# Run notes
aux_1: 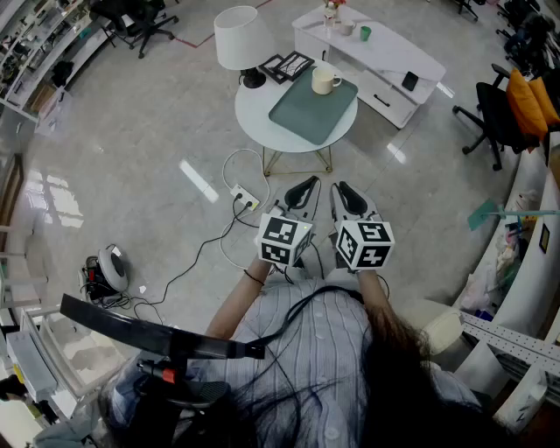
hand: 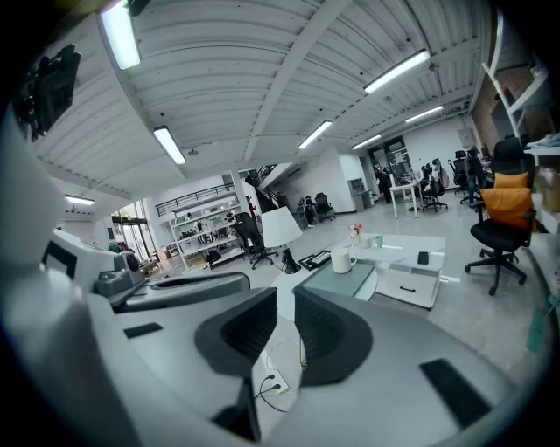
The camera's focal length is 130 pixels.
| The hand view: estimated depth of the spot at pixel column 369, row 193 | 428cm |
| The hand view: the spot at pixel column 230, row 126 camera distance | 216cm |
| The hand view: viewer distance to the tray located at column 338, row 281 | 50cm |
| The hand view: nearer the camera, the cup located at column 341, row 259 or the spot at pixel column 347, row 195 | The cup located at column 341, row 259 |
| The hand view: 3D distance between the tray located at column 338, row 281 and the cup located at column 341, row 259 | 9cm |
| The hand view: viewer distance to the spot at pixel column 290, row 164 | 472cm |
